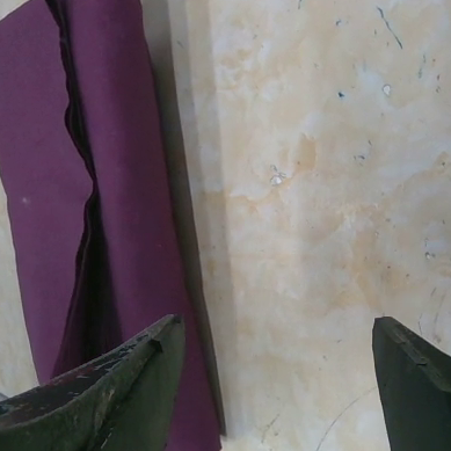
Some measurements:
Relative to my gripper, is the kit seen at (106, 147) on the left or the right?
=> left
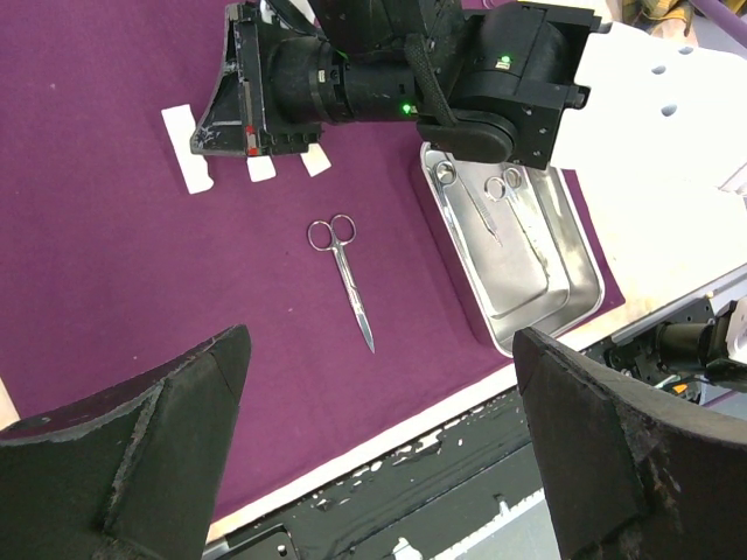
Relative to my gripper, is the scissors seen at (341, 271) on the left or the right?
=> left
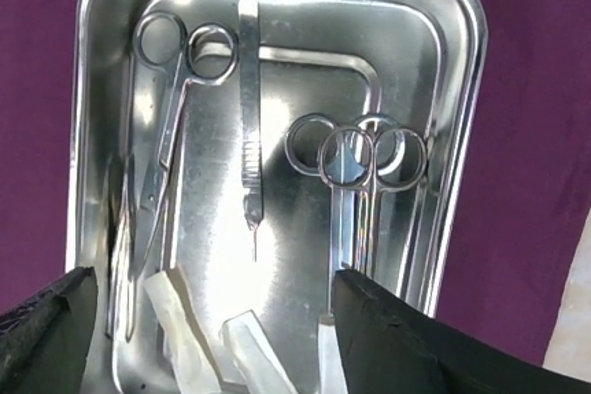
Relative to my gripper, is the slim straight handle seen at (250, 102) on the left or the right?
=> right
